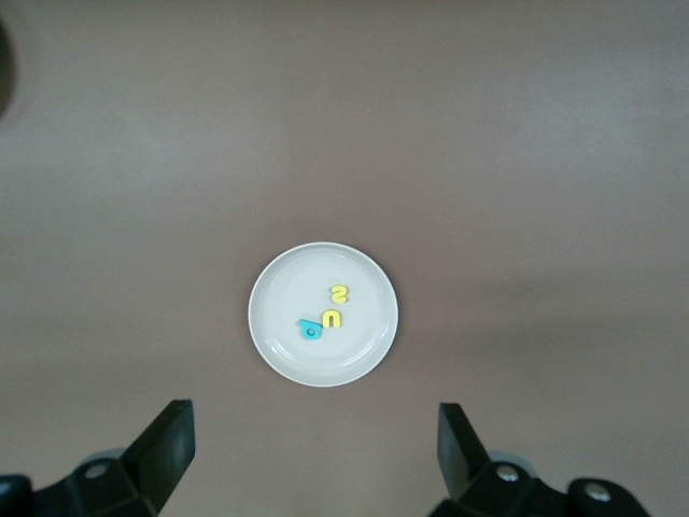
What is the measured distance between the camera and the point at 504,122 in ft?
1.770

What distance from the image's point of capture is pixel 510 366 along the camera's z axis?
588 millimetres

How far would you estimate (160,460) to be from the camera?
4.83 inches

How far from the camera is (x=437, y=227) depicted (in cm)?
56.0

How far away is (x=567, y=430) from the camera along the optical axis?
1.975 ft

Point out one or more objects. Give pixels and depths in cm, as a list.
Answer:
- beige plate [285, 312]: 57.0 cm

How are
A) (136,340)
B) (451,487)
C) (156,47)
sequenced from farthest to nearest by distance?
(136,340)
(156,47)
(451,487)

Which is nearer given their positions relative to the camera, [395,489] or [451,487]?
[451,487]

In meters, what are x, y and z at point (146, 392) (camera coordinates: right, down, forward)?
(-0.288, 0.190, 0.595)

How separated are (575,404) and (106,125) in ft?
2.469

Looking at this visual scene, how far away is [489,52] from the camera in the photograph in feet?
1.729

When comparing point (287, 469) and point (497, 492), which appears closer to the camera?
point (497, 492)

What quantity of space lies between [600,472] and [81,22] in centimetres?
94.4

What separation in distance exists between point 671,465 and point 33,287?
95.0cm

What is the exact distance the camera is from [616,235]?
56.1cm

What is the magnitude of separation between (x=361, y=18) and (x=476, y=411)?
0.555 metres

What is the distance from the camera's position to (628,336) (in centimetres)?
58.1

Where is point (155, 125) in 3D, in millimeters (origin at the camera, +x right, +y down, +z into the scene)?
(-250, -176, 539)
